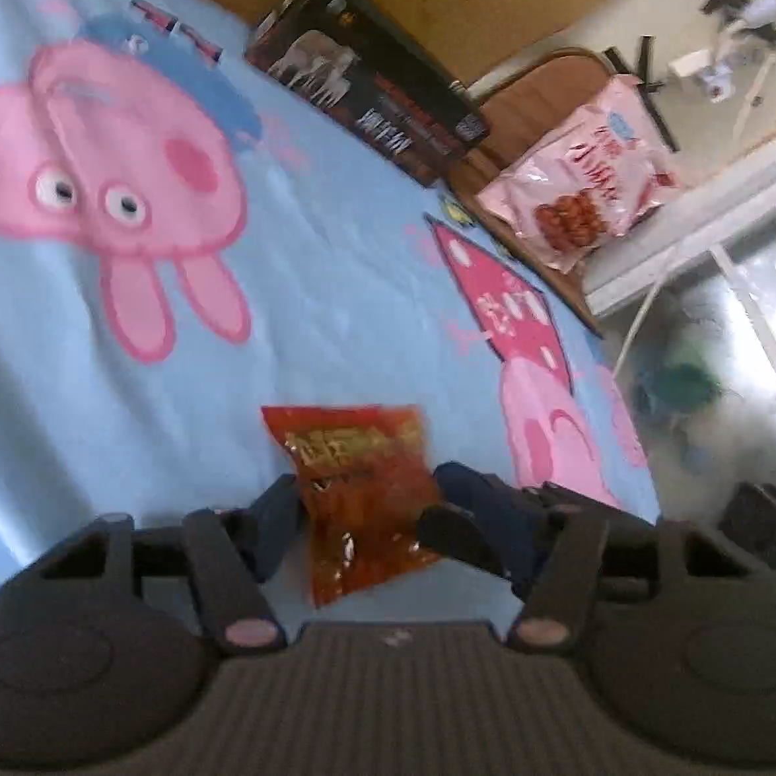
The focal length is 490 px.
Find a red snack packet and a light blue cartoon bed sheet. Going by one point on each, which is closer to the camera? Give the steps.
Red snack packet: at (368, 485), depth ≈ 16.7 cm
Light blue cartoon bed sheet: at (114, 244), depth ≈ 14.2 cm
Compare the depths: 14.2 < 16.7
Closer to the camera: light blue cartoon bed sheet
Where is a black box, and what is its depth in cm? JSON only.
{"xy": [327, 43], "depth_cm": 28.1}
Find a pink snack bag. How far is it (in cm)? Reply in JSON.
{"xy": [602, 169], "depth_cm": 47.0}
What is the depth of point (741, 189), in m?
0.608
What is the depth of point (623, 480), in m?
0.433
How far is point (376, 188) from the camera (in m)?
0.320
